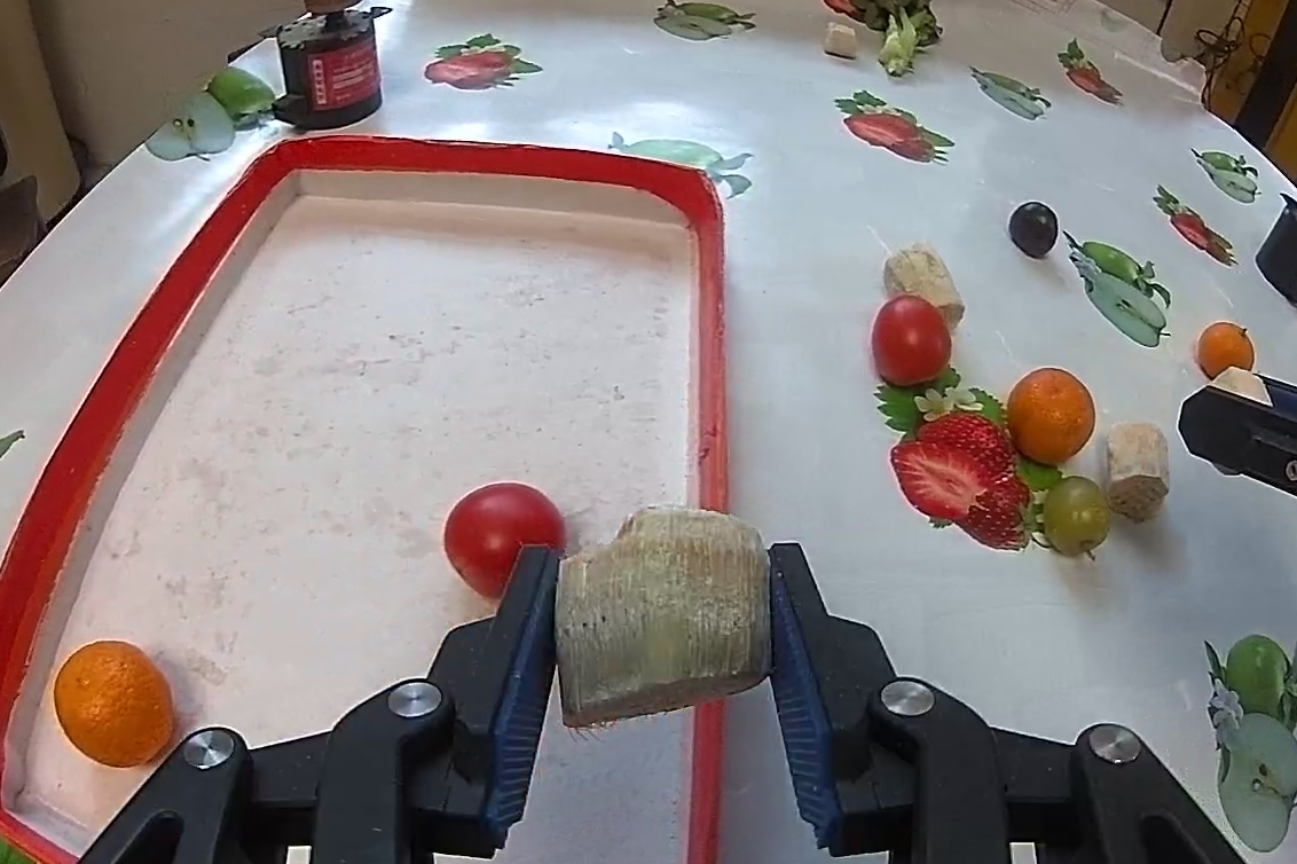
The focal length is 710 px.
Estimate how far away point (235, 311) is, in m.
0.249
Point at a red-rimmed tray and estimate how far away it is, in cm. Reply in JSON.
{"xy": [712, 320], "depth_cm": 24.0}
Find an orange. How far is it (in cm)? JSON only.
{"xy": [112, 704], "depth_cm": 12.2}
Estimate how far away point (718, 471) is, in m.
0.195
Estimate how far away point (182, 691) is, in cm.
15.2
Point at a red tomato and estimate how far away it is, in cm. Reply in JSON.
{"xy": [502, 534], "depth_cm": 17.4}
